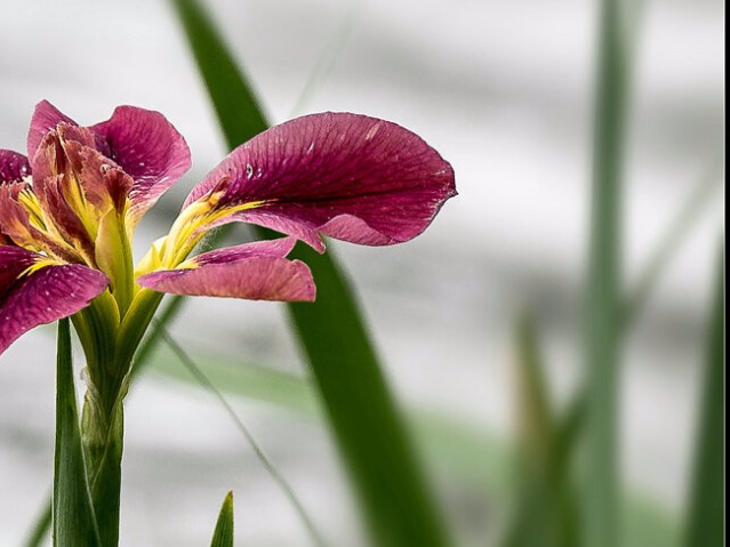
The purple iris flower seen at column 88, row 216 to the out-of-focus grass blade seen at column 600, row 440, how far?
a: 13.1 centimeters b: 3.9 centimeters c: 5.9 centimeters d: 8.8 centimeters
Answer: a
How much jaw opening does the drooping purple petal seen at column 334, row 179 require?
a: 4.0 centimeters b: 12.0 centimeters c: 6.9 centimeters d: 2.3 centimeters
Answer: d
which one is more distant the green bud sheath or the out-of-focus grass blade seen at column 600, row 440
a: the green bud sheath b: the out-of-focus grass blade
Answer: b
From this vantage point, how far off is the drooping purple petal seen at column 334, row 179?
a: 15.4 centimeters b: 31.9 centimeters
Answer: b
